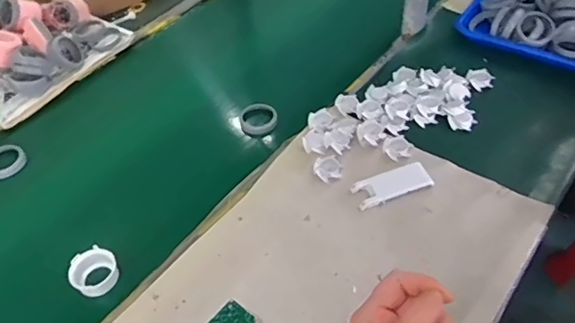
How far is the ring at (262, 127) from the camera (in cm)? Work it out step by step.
Opposite edges: (239, 120), (277, 120)
True span ≈ 6.1 cm
Span in the image = 277 - 239 = 38 px
Focal length ≈ 510 px
Depth = focal length * true span / span in the image = 510 * 6.1 / 38 = 81.9 cm
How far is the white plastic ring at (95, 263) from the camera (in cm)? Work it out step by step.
Opposite edges: (93, 244), (93, 297)
True span ≈ 6.4 cm
Span in the image = 297 - 244 = 53 px
Depth = focal length * true span / span in the image = 510 * 6.4 / 53 = 61.6 cm
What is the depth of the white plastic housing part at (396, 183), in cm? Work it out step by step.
Opposite edges: (351, 192), (423, 166)
True span ≈ 10.2 cm
Span in the image = sqrt((423 - 351)^2 + (192 - 166)^2) = 77 px
Depth = focal length * true span / span in the image = 510 * 10.2 / 77 = 67.6 cm
